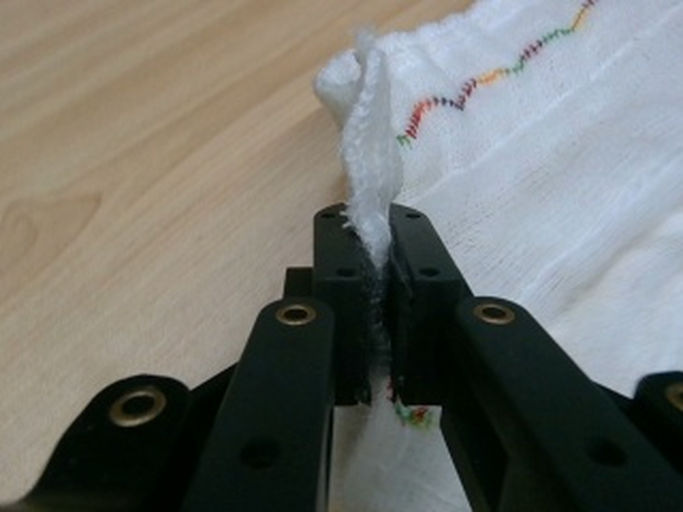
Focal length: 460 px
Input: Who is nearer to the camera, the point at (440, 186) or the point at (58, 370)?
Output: Closer: the point at (58, 370)
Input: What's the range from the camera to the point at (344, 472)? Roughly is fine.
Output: The depth is 11 centimeters.
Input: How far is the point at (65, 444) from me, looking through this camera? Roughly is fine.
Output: Its depth is about 5 centimeters.
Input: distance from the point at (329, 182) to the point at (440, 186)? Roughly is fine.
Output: Best guess: 3 centimeters.
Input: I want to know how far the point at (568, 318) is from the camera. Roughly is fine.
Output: It's about 12 centimeters away.
